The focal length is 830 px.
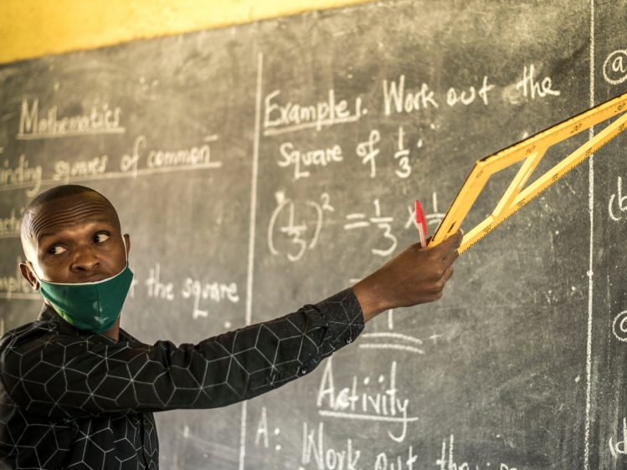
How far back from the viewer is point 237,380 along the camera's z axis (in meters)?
1.37

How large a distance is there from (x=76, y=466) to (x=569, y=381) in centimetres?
128

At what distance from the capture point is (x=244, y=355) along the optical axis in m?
1.38

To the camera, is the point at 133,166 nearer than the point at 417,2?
No

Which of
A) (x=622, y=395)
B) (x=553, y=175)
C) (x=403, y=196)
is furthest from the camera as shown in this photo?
(x=403, y=196)

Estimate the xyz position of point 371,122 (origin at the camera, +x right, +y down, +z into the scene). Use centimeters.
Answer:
(18, -36, 260)

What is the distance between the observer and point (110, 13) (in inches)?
133

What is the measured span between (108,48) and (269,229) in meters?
1.14

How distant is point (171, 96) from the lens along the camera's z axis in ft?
10.3

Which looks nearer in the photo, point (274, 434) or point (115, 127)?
point (274, 434)

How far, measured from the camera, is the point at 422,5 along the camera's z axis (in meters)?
2.54

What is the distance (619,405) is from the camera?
2.09 m

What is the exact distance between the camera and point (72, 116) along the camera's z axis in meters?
3.42

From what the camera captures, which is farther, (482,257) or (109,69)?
(109,69)

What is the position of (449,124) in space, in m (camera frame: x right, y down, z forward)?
(0.40, -0.33, 2.44)

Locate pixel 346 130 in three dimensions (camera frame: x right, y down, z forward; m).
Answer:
(0.11, -0.34, 2.65)

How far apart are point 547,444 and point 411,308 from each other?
0.56 meters

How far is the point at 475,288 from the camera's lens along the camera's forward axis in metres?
2.35

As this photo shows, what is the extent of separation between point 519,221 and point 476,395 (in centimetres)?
50

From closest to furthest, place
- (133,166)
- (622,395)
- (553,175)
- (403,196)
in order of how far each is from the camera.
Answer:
(553,175), (622,395), (403,196), (133,166)

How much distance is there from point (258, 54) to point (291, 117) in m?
0.29

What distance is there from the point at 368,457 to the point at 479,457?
359mm

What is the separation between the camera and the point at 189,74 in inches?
122
